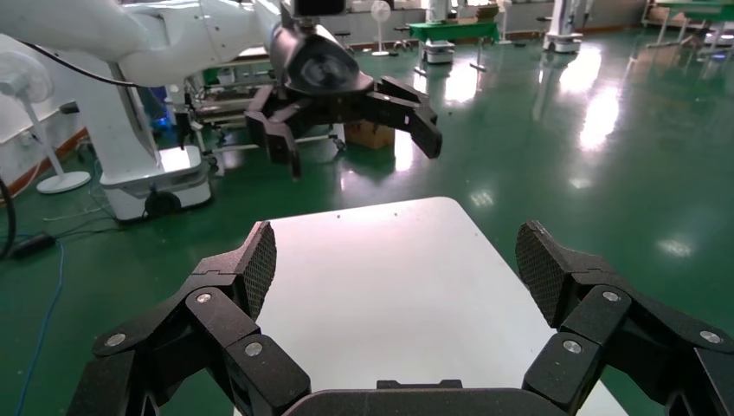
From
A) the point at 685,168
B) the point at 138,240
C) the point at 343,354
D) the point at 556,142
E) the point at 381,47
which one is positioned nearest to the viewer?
the point at 343,354

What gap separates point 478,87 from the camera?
14.349 feet

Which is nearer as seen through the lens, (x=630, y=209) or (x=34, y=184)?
(x=630, y=209)

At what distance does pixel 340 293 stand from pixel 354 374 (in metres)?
0.193

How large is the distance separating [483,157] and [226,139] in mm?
2108

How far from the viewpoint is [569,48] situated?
5.932m

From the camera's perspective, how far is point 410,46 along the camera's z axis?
22.160 ft

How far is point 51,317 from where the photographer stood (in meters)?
1.586

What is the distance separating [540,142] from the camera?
9.712ft

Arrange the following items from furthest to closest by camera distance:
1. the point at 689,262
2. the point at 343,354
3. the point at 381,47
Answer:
the point at 381,47 > the point at 689,262 > the point at 343,354

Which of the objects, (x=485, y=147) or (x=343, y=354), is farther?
(x=485, y=147)

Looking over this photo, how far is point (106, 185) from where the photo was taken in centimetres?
197.9

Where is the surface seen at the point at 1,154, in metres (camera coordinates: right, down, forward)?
(-2.464, -0.387, 2.505)

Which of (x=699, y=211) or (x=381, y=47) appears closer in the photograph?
(x=699, y=211)

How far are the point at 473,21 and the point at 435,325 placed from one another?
5552 millimetres

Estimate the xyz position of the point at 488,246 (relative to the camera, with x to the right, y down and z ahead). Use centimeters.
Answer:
(28.0, 8.0, 89.0)

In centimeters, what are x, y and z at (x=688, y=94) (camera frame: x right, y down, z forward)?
(327.7, -121.0, 384.4)

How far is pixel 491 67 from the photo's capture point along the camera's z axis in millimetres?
5176

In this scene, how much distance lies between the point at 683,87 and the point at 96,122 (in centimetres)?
530.3

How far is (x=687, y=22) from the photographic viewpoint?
623.8 centimetres

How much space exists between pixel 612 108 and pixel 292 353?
3.987m

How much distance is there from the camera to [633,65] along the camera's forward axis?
16.266 feet

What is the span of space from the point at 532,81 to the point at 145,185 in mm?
4211
